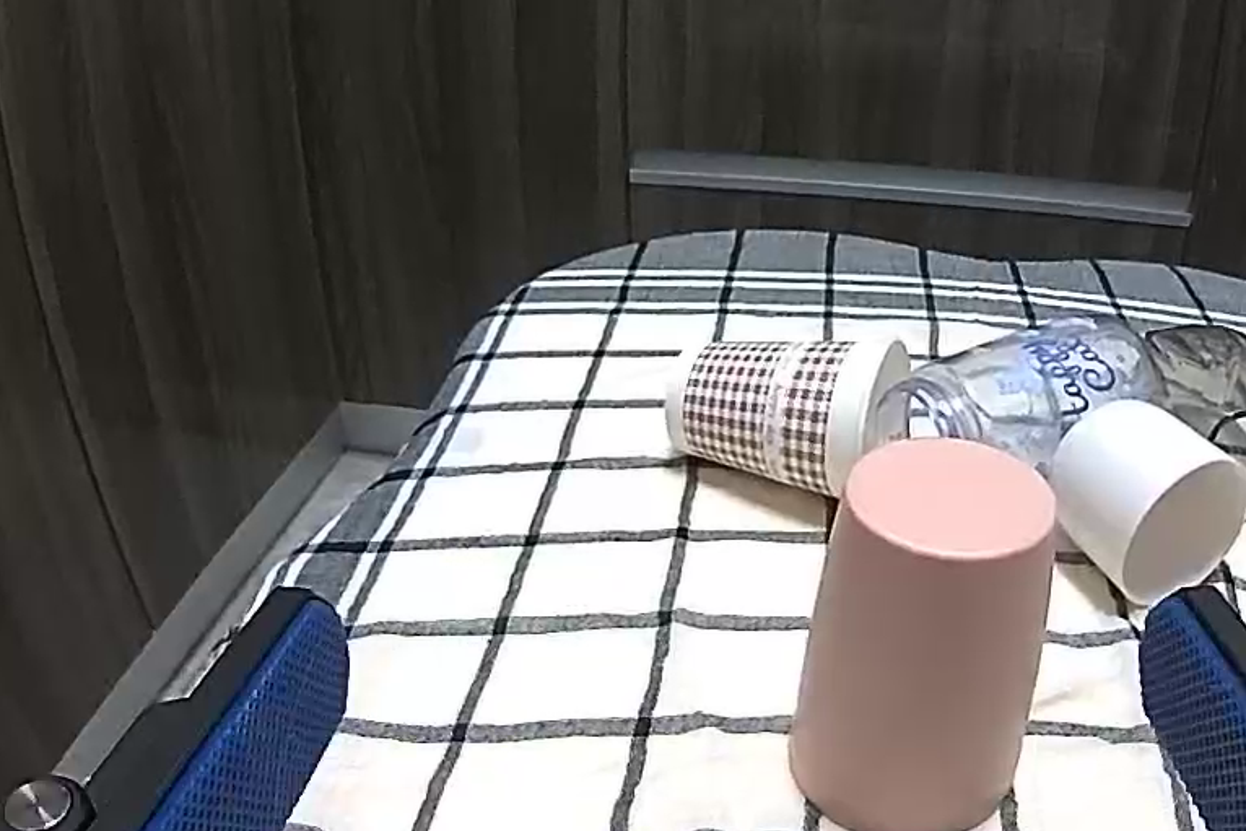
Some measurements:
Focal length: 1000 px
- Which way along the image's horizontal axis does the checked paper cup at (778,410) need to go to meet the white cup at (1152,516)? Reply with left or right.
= right
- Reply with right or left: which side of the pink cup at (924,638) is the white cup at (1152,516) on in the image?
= right
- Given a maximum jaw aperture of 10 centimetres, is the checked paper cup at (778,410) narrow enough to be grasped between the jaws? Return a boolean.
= True
